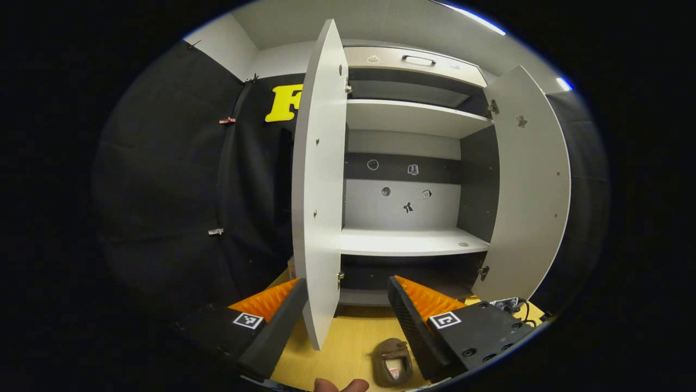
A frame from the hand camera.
Does the gap between the lens and the point at (x=311, y=308) exceed 9.5 cm?
yes

Distance, the point at (x=424, y=95) to the point at (x=460, y=242)? A rough figure will do. Tell me briefly.
Looks like 65 cm.

Which is further off, the point at (x=460, y=242) or the point at (x=423, y=94)? Tell me briefly.
The point at (x=423, y=94) is deeper.

Camera-wise, the point at (x=472, y=169) or the point at (x=404, y=262), which is closer? Tell me briefly.
the point at (x=472, y=169)

What's the spatial distance between the point at (x=423, y=94) and the point at (x=489, y=238)? A rough figure will do. Tell me briefly.
roughly 66 cm

what depth is the point at (x=424, y=95) at
A rough figure will do. Tell me briefly.
It's roughly 55 cm from the lens.

In this picture, how far from the camera is the point at (x=489, y=238)? A rough figure will do. Tell me briefly.
Maybe 41 cm.

Between the point at (x=311, y=308) and the point at (x=404, y=262), what's the distance? A rough figure will do. Tell me briefly.
About 58 cm, straight-line.

